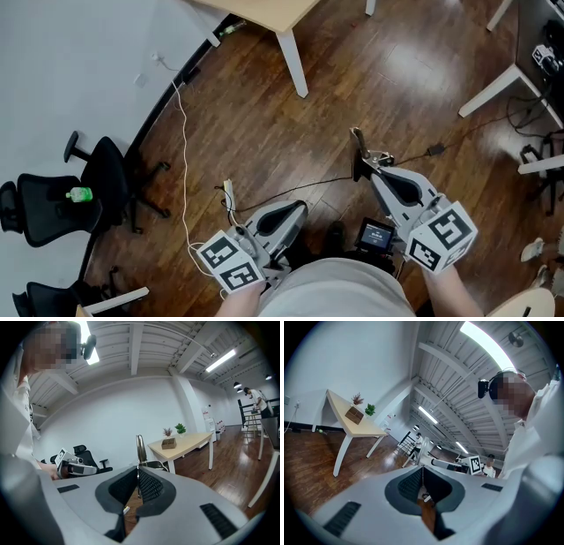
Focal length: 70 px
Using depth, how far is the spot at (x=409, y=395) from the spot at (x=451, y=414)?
roughly 7.6 ft
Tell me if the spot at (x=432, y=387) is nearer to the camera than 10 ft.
Yes
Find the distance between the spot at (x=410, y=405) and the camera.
14.6 ft or so.
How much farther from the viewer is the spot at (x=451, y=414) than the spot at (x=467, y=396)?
3.1 ft behind.
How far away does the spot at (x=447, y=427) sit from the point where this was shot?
14.0 ft from the camera.
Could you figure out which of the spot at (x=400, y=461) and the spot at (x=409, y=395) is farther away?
The more distant is the spot at (x=409, y=395).
